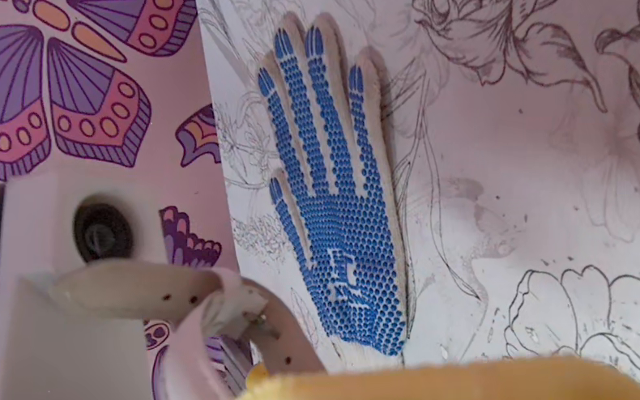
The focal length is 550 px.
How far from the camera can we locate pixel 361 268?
0.294 meters

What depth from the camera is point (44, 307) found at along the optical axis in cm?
15.7

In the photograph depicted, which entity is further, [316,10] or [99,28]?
[99,28]

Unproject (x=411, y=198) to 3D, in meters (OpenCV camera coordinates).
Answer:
(0.045, 0.000, 0.257)

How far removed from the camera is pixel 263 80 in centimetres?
34.7

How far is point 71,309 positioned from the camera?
0.159 metres

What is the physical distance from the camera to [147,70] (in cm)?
50.9

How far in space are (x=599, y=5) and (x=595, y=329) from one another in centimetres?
10.0

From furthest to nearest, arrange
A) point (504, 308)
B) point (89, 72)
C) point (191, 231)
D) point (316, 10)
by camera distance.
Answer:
1. point (191, 231)
2. point (89, 72)
3. point (316, 10)
4. point (504, 308)

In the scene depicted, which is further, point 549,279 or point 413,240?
point 413,240

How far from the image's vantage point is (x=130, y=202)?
0.560 feet

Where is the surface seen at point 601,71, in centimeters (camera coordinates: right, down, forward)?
(8.4, -3.6, 15.6)

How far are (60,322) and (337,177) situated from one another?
0.168 m

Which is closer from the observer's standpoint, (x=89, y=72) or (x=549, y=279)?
(x=549, y=279)

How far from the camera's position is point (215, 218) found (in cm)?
58.6

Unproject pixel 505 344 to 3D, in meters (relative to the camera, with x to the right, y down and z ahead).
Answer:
(0.081, 0.058, 0.222)

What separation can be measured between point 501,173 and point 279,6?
6.70 inches

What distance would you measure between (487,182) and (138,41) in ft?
1.211

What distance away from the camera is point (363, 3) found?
10.00 inches

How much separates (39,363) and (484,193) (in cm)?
15.4

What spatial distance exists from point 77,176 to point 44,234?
16mm

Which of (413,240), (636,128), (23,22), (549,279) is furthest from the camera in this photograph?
(23,22)

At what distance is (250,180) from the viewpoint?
16.81 inches
